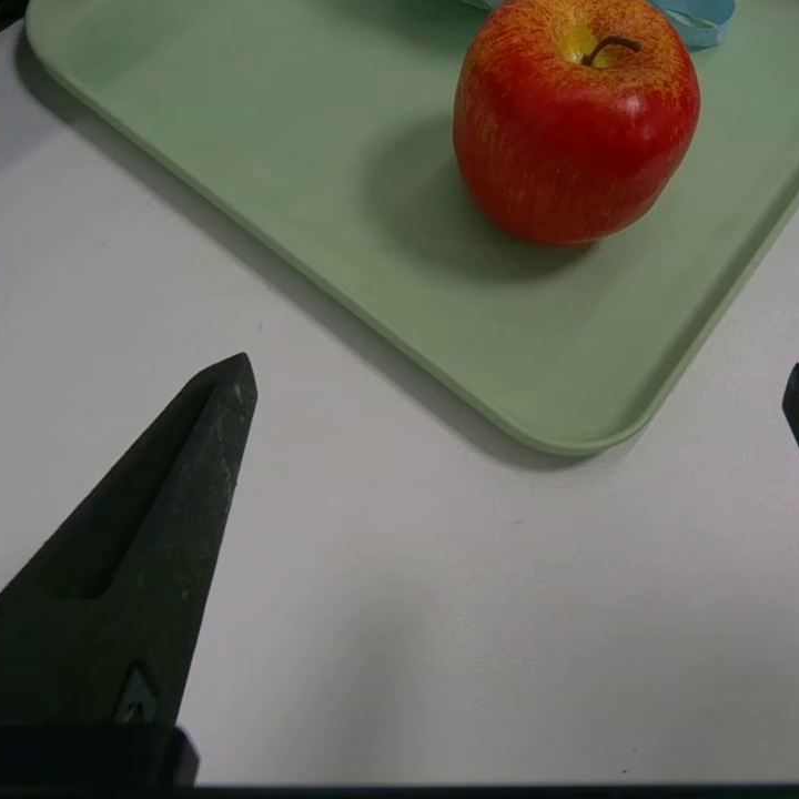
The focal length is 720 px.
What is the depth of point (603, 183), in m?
0.216
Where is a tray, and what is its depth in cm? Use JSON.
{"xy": [311, 165], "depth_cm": 26.1}
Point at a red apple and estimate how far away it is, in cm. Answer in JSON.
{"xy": [577, 121], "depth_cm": 20.5}
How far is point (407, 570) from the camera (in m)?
0.215
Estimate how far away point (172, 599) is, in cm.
8.8
